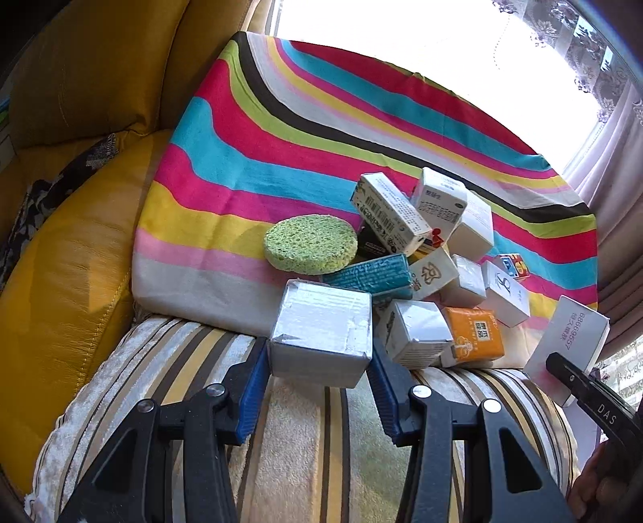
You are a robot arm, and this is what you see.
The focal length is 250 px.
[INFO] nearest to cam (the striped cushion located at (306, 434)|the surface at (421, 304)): the striped cushion located at (306, 434)
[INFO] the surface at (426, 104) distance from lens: 456 millimeters
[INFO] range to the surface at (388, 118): 470 millimeters
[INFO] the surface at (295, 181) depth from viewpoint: 284 millimeters
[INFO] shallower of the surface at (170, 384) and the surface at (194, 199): the surface at (170, 384)
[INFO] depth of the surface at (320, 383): 114 millimeters
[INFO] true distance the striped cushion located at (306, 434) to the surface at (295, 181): 265 millimeters
